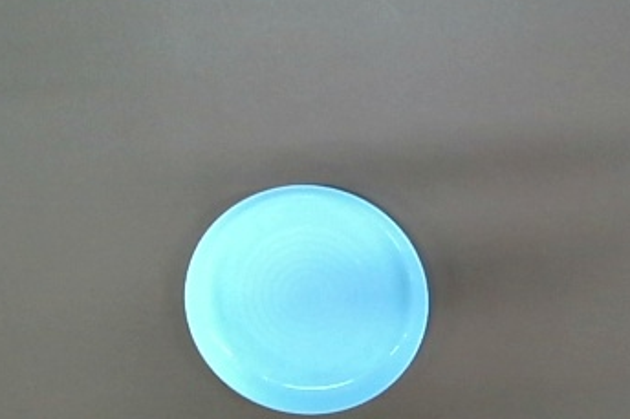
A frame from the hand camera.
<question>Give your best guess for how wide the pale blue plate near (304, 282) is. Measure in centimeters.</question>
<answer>Around 18.5 cm.</answer>
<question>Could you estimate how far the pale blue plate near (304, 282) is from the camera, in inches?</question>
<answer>Around 21.5 in.</answer>
